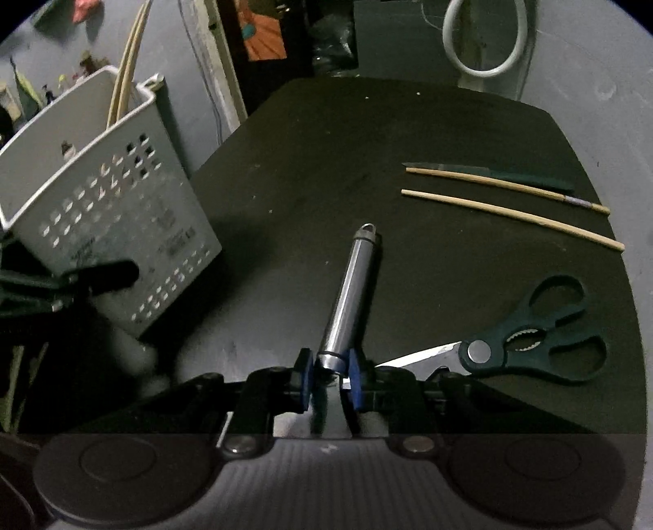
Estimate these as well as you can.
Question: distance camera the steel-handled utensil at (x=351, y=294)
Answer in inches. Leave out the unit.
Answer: 7.4

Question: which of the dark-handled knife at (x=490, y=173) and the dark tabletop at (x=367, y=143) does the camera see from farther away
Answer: dark tabletop

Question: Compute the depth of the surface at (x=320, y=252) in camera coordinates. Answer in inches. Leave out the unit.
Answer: 9.1

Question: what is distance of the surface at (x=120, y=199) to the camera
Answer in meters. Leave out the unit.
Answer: 0.142

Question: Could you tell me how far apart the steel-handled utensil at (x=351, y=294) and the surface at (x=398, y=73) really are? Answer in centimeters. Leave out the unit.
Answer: 109.8

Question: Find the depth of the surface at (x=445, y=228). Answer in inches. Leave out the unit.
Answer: 9.1

